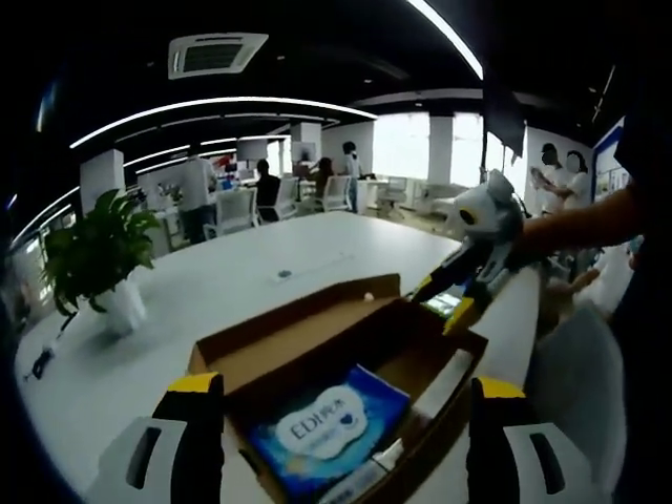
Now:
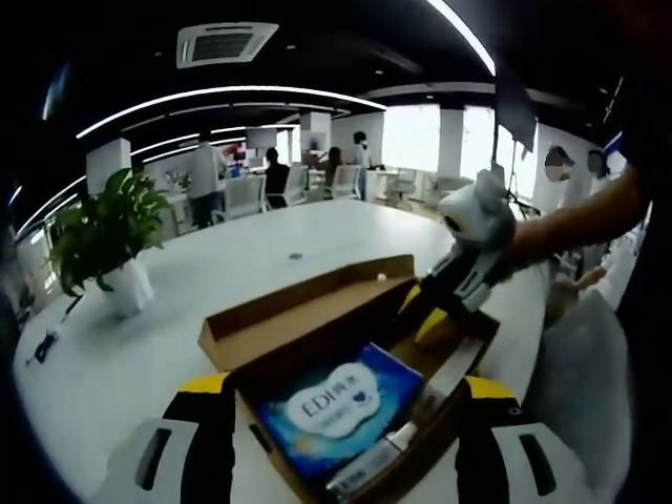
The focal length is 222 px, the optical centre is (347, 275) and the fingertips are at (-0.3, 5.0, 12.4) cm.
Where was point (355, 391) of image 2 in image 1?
[342, 413]
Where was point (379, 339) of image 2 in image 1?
[366, 361]
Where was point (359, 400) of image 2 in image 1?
[346, 423]
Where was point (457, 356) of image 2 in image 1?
[444, 375]
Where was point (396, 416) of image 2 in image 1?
[382, 437]
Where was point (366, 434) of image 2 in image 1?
[354, 455]
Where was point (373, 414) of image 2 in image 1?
[360, 435]
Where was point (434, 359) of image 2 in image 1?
[421, 379]
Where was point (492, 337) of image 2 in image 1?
[481, 354]
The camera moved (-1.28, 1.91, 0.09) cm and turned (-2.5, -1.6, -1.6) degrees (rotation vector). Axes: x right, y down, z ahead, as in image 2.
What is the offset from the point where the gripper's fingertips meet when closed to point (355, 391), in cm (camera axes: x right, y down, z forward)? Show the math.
In image 1: (342, 413)
Lens distortion: too large to triangulate
Estimated depth ≈ 22.7 cm
Right of the camera ≈ 0.9 cm
Down from the camera ≈ 13.1 cm
Offset = (right, down, depth) - fingertips = (0.9, 13.1, 22.7) - (-0.3, 5.0, 12.4) = (1.2, 8.1, 10.3) cm
Would the fingertips close on that exact spot? no
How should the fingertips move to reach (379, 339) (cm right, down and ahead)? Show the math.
In image 1: (366, 361)
Lens distortion: too large to triangulate
Estimated depth ≈ 32.1 cm
Right of the camera ≈ 4.8 cm
Down from the camera ≈ 9.6 cm
Offset = (right, down, depth) - fingertips = (4.8, 9.6, 32.1) - (-0.3, 5.0, 12.4) = (5.1, 4.6, 19.7) cm
Would the fingertips close on that exact spot? no
